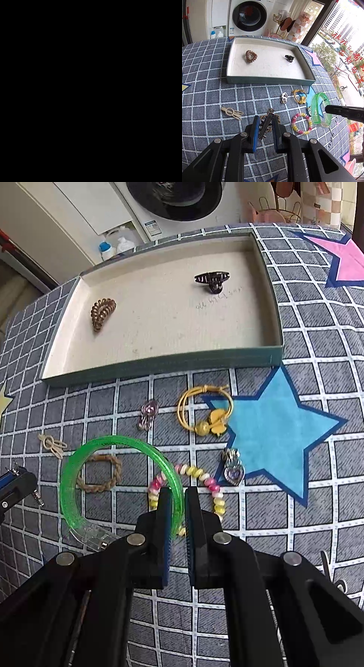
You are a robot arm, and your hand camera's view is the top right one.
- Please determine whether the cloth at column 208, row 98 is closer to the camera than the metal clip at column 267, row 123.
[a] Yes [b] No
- b
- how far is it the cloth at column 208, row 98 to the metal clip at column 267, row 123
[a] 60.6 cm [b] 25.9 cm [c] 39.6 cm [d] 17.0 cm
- d
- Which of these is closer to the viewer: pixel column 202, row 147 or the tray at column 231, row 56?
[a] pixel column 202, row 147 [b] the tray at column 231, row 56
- a
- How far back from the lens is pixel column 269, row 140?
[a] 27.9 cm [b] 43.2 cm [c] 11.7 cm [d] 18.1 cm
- d
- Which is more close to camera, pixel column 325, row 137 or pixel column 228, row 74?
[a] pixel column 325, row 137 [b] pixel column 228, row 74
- b
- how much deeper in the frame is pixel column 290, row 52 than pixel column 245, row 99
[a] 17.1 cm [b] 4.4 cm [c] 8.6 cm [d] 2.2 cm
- a
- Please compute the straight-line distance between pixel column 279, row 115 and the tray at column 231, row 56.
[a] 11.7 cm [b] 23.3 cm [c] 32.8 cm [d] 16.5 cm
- b
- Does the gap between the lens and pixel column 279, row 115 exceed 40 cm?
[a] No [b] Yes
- a
